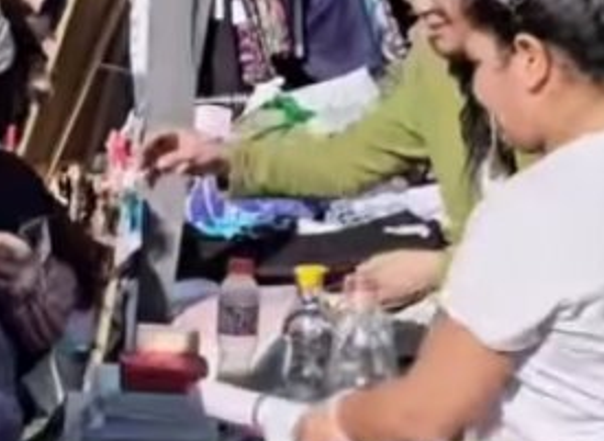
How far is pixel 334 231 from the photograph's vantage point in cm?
480

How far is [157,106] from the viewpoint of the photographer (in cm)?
500

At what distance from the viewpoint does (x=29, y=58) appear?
5.99 m

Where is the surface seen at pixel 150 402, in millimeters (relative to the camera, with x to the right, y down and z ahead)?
(-222, 268, 2866)

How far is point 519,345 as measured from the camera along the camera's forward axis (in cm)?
196

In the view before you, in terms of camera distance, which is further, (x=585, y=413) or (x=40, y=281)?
(x=40, y=281)

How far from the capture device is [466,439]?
2045 millimetres

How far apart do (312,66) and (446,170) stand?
6.25m

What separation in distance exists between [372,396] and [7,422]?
393mm

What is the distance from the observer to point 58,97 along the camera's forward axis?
274 inches

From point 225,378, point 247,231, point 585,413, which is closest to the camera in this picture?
point 585,413

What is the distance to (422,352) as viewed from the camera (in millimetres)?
2051

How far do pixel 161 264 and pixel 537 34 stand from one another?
2523 millimetres

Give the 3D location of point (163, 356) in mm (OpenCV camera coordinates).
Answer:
(-213, 210, 3020)

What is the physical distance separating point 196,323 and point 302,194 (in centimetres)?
42

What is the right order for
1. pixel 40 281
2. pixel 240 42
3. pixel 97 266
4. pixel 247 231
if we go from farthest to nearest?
pixel 240 42, pixel 247 231, pixel 97 266, pixel 40 281

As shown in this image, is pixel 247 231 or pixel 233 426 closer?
pixel 233 426

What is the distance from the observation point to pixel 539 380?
2.01 m

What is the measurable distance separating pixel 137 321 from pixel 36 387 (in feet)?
2.63

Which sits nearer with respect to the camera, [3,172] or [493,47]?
[493,47]

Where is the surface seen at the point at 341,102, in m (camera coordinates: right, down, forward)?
(0.11, -0.32, 5.40)

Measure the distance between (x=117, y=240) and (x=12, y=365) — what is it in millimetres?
2221

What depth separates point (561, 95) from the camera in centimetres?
202
